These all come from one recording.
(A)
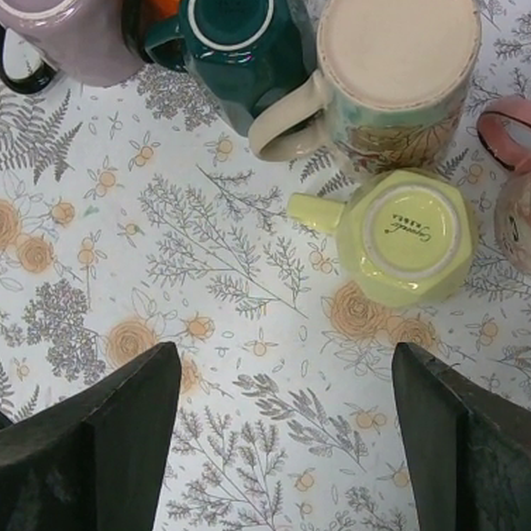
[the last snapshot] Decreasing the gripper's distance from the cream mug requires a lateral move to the right.
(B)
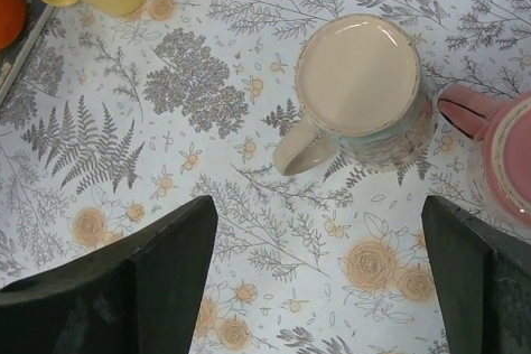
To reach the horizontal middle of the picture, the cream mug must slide left.
